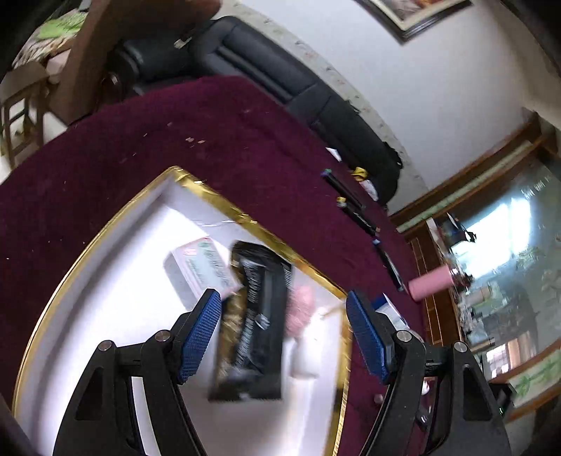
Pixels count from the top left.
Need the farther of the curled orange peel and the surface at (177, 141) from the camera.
not in frame
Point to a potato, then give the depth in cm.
not found
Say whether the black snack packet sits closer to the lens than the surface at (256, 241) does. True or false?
true
